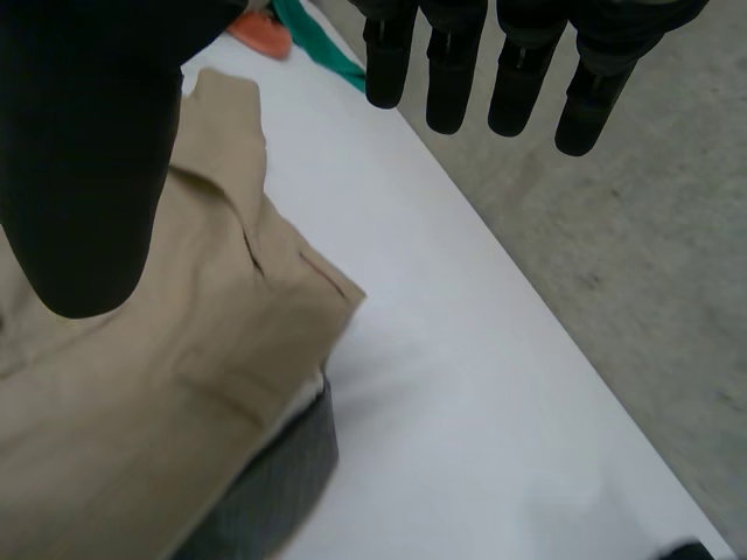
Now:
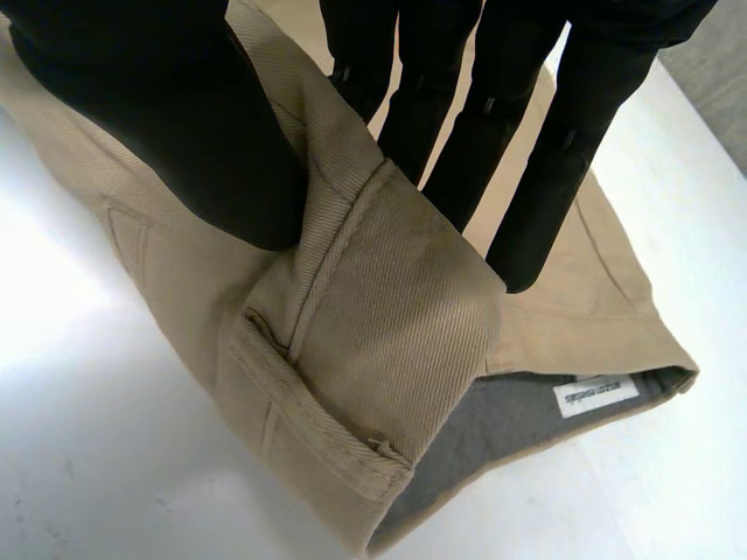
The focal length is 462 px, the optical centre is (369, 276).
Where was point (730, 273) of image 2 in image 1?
[494, 357]
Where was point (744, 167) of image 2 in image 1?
[512, 252]
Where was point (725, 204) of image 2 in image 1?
[493, 290]
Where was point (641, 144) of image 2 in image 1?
[411, 242]
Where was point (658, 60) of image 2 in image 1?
[438, 160]
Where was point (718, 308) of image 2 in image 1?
[481, 395]
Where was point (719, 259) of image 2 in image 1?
[484, 345]
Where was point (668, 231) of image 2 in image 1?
[433, 326]
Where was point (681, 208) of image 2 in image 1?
[448, 300]
